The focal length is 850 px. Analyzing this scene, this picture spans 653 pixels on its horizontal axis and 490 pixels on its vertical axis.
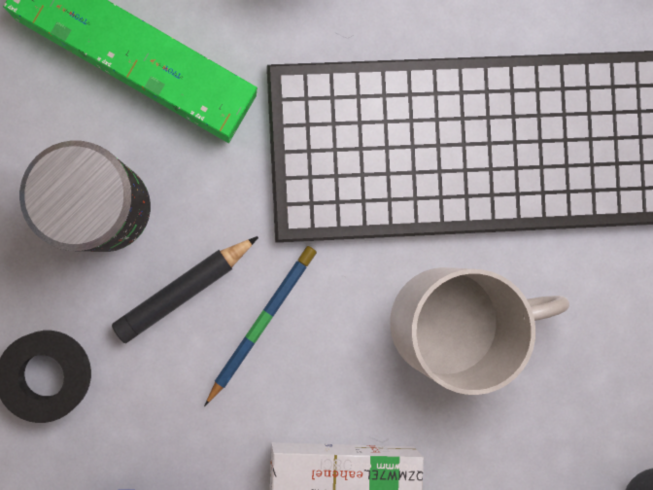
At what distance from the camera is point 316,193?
616mm

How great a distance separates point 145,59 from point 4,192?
0.143 m

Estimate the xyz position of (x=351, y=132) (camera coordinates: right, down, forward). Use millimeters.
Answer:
(18, -82, 619)

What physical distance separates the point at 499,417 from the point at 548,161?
0.194m

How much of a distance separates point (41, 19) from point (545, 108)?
0.367 metres

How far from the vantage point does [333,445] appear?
2.054 ft

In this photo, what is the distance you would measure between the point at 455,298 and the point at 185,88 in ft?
0.821

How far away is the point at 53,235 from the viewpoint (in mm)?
494

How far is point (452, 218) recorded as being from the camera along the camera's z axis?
0.626m

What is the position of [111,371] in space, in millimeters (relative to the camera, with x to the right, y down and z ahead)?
(-158, 93, 615)

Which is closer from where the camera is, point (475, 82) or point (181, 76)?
point (181, 76)

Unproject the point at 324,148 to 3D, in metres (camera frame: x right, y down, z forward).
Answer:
(-0.002, -0.070, 0.617)

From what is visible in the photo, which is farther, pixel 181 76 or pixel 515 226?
pixel 515 226

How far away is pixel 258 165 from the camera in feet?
2.063

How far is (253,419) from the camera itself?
626 mm

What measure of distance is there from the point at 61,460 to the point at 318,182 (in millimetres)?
276

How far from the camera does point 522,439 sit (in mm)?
647

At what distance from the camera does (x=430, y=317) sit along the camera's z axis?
637 millimetres

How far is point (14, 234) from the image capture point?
0.609m

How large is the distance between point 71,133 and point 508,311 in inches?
13.43
